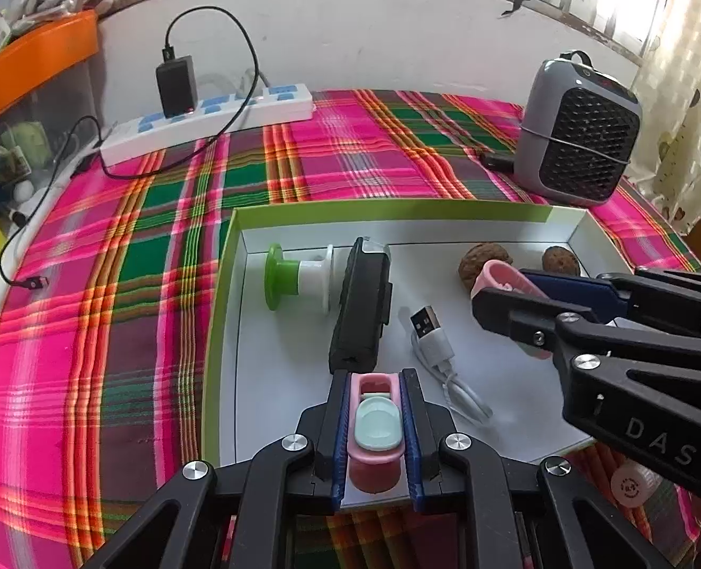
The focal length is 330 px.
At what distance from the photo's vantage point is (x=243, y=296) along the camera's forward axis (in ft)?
0.56

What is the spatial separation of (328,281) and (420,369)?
60 mm

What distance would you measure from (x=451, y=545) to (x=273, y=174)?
269 millimetres

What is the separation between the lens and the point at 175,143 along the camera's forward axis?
0.971 ft

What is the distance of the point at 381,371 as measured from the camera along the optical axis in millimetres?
147

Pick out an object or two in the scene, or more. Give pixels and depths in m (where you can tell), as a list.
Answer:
- black adapter (178, 86): 0.269 m
- small white roller (633, 484)
- green-rimmed white tray (226, 306): 0.141 m
- pink case (374, 425): 0.090 m
- white power strip (205, 121): 0.293 m

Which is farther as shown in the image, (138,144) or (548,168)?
(138,144)

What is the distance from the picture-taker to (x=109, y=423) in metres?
0.12

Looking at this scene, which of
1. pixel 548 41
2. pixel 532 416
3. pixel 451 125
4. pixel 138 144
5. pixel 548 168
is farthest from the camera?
pixel 548 41

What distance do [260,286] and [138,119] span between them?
1.069 feet

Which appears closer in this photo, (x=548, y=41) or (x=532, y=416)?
(x=532, y=416)

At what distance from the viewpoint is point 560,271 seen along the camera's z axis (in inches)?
6.61

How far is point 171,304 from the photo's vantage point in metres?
0.17

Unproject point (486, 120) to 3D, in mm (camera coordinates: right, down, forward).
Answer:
(182, -228, 378)

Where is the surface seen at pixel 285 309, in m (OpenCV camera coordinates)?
(-0.034, 0.013, 0.167)

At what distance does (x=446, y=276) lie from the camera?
18.5 cm

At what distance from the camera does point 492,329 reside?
0.13m

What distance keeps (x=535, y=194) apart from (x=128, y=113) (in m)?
0.59
